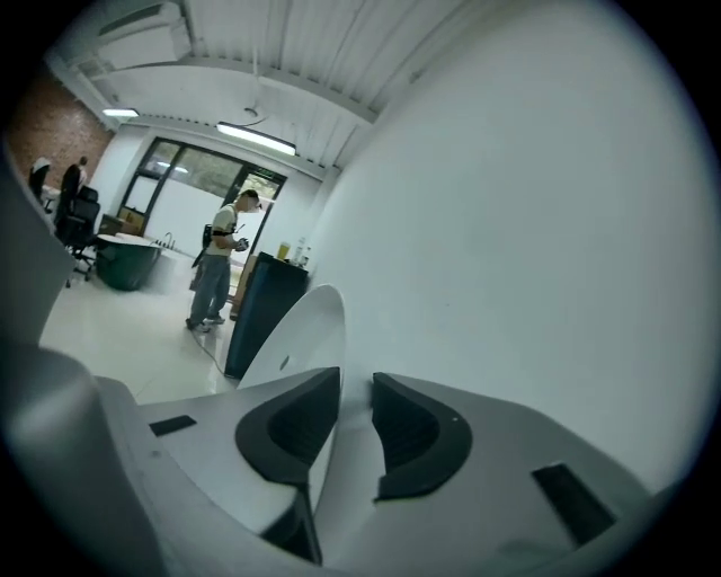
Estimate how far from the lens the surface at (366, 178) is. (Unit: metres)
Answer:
around 0.88 m
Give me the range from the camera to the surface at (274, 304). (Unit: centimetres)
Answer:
around 123 cm
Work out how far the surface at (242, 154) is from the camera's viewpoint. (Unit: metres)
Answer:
around 2.37 m
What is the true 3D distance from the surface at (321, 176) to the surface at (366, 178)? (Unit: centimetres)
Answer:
around 247 cm
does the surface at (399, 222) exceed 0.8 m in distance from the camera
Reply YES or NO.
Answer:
NO
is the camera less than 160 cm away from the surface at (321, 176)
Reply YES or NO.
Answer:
NO
